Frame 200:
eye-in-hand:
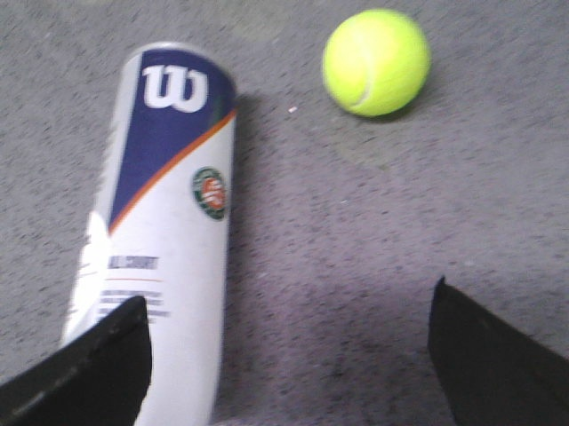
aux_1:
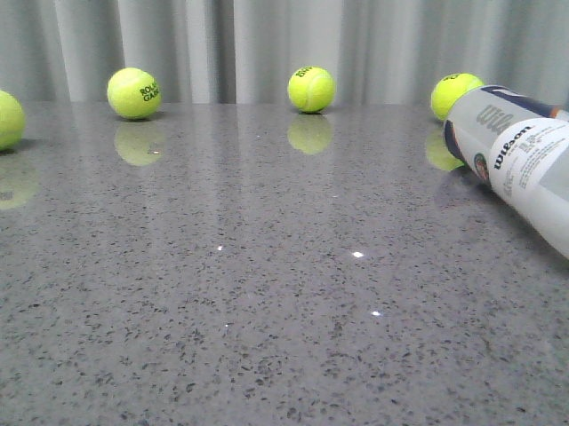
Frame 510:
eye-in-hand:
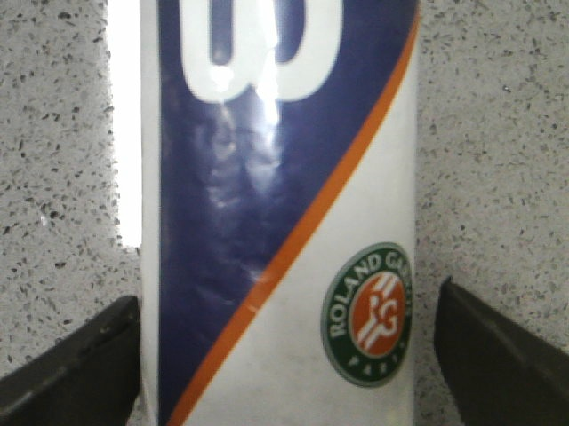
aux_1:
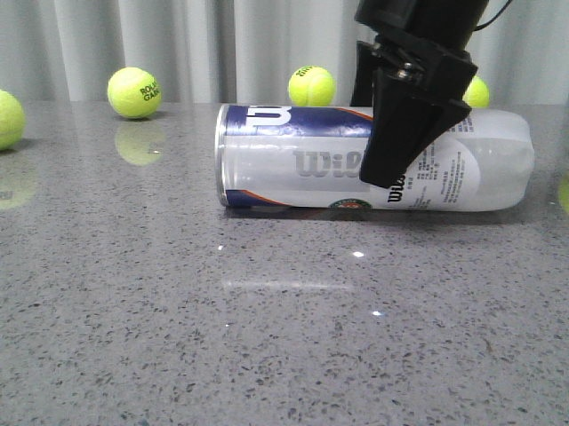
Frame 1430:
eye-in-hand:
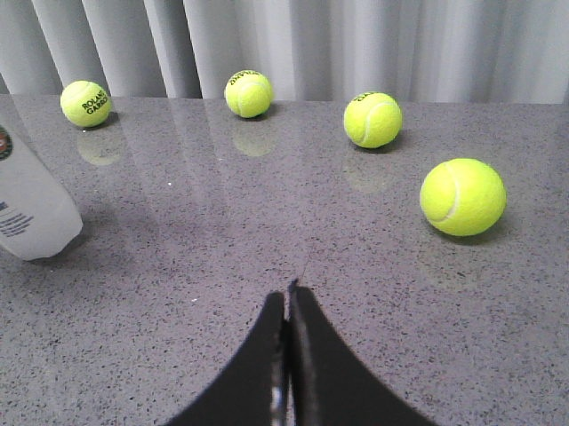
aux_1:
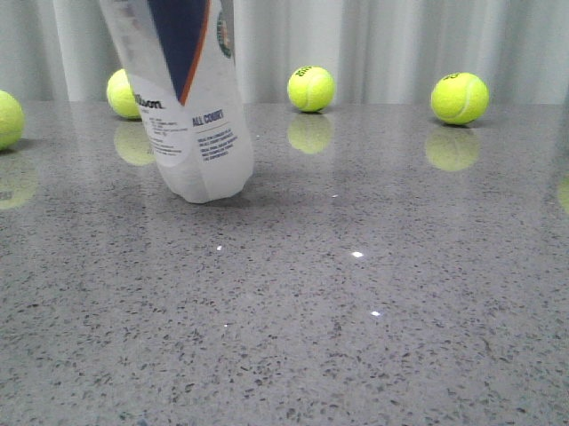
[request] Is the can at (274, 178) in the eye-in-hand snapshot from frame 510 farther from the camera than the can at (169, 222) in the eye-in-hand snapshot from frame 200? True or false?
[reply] false
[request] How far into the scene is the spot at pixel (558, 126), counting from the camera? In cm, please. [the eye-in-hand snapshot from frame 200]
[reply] 28.9 cm
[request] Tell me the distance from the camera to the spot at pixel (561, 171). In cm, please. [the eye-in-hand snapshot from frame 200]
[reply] 27.4 cm
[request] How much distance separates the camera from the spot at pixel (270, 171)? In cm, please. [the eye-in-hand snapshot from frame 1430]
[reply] 50.6 cm
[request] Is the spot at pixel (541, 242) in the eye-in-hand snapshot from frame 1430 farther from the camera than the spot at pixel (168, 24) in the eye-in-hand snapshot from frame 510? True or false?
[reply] true
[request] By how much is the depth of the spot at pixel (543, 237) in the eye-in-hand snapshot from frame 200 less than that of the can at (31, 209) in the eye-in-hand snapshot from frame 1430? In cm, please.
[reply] 12.1 cm
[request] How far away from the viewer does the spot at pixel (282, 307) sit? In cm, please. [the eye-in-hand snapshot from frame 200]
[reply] 25.3 cm
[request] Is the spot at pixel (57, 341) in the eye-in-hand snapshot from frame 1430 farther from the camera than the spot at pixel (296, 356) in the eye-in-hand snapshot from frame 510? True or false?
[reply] true
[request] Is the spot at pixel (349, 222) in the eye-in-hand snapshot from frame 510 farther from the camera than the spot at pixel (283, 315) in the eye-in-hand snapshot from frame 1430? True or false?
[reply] false
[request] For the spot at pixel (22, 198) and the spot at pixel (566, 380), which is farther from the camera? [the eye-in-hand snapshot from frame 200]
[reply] the spot at pixel (22, 198)
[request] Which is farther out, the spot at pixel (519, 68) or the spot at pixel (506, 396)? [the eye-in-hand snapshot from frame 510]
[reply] the spot at pixel (519, 68)
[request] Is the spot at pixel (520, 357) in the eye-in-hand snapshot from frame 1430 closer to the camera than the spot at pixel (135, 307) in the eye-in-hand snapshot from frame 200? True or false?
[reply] false
